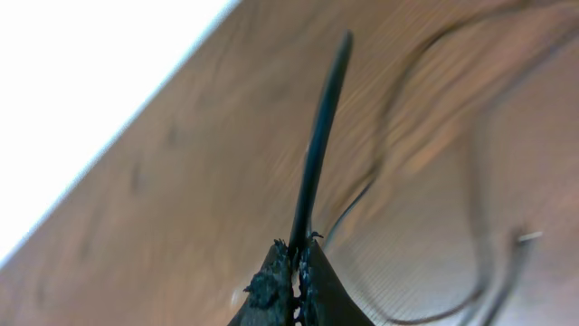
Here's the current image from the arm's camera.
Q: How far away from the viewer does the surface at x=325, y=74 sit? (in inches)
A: 15.8 in.
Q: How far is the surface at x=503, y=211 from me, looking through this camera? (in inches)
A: 13.0 in.
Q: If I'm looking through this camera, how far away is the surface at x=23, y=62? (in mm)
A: 298 mm.
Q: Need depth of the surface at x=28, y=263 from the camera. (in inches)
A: 19.1 in.
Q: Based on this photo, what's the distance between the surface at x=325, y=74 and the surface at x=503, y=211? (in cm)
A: 27.0 cm.
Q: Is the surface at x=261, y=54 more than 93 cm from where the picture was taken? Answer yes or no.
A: No.
